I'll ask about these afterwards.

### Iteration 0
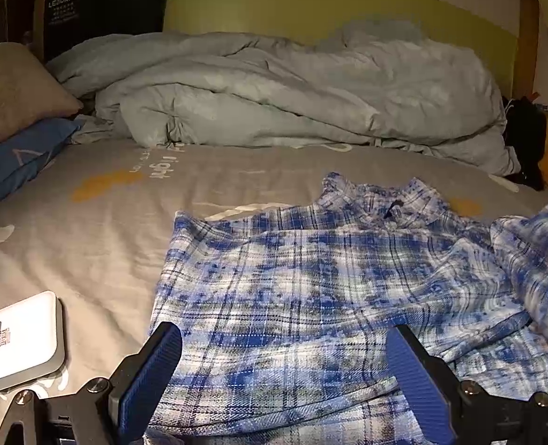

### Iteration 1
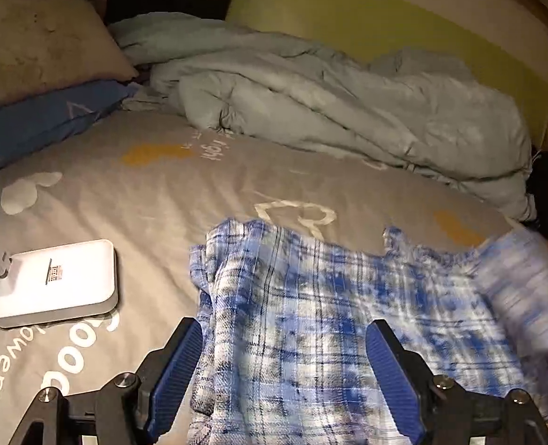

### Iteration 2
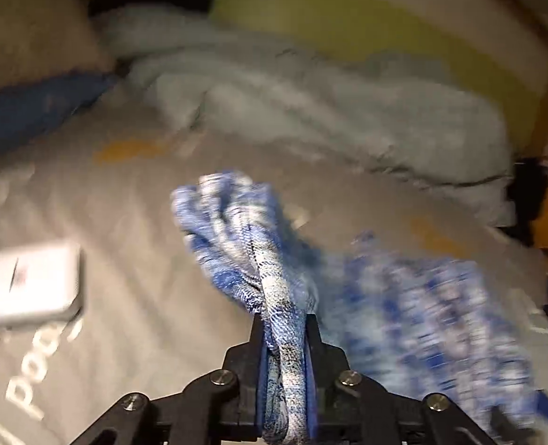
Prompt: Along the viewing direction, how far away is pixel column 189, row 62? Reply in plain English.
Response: The range from the camera to pixel column 189, row 62 is 57.6 centimetres.

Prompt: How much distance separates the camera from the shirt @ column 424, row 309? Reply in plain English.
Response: Measured from the camera, the shirt @ column 424, row 309 is 23.6 centimetres away.

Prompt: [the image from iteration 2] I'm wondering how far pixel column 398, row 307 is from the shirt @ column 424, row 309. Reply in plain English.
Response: The Euclidean distance from the shirt @ column 424, row 309 to pixel column 398, row 307 measures 2.8 centimetres.

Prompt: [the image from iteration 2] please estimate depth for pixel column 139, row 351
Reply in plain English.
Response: The camera is separated from pixel column 139, row 351 by 18.3 centimetres.

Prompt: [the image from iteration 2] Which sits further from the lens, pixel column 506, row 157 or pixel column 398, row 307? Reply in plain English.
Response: Comparing pixel column 506, row 157 and pixel column 398, row 307, the more distant object is pixel column 506, row 157.

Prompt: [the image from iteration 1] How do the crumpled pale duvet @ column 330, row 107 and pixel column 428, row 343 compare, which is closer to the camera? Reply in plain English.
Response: Of the crumpled pale duvet @ column 330, row 107 and pixel column 428, row 343, the camera is closer to pixel column 428, row 343.

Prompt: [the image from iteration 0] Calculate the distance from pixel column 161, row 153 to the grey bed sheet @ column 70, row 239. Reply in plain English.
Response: Pixel column 161, row 153 and the grey bed sheet @ column 70, row 239 are 29.8 centimetres apart.

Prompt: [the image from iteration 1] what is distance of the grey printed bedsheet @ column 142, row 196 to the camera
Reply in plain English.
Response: The distance between the lens and the grey printed bedsheet @ column 142, row 196 is 35.9 centimetres.

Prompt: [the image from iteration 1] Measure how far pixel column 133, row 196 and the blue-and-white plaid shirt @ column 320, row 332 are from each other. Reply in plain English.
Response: Straight-line distance, pixel column 133, row 196 to the blue-and-white plaid shirt @ column 320, row 332: 29.8 centimetres.

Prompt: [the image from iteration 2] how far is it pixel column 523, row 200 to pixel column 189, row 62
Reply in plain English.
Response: The segment joining pixel column 523, row 200 and pixel column 189, row 62 has a length of 111.0 centimetres.

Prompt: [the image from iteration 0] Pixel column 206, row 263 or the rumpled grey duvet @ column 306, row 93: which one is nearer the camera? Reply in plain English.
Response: Measured from the camera, the closer of pixel column 206, row 263 and the rumpled grey duvet @ column 306, row 93 is pixel column 206, row 263.

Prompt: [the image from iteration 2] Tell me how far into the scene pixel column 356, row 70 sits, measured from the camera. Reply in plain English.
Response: Pixel column 356, row 70 sits 70.7 centimetres from the camera.

